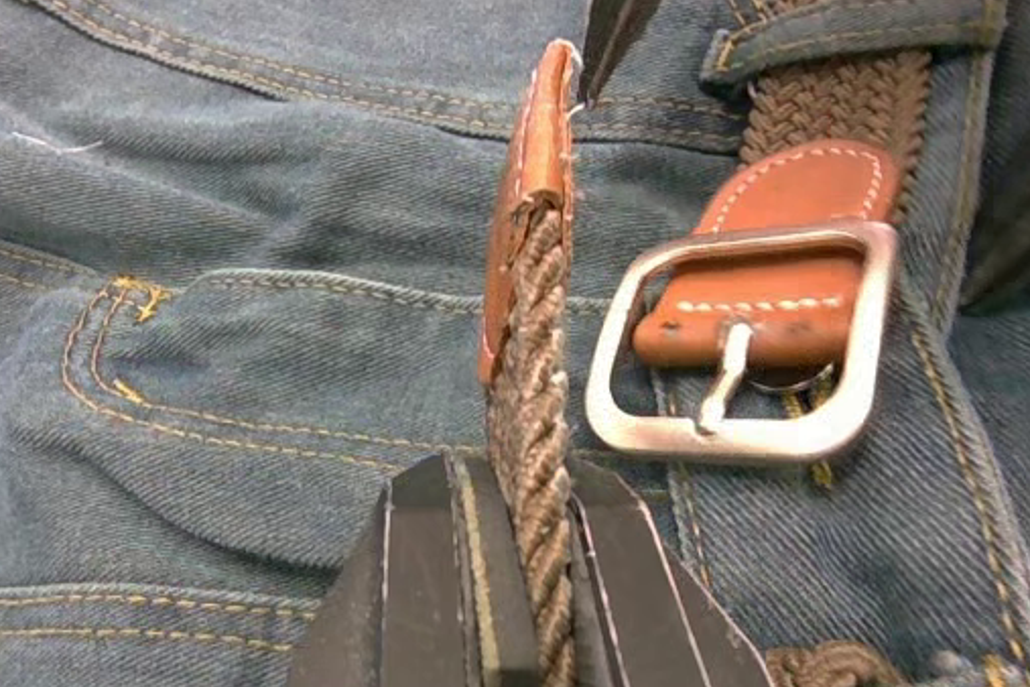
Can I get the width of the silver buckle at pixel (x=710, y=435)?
37 mm
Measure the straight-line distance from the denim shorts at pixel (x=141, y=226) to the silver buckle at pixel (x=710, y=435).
111 mm
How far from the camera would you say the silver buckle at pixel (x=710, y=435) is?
104 mm
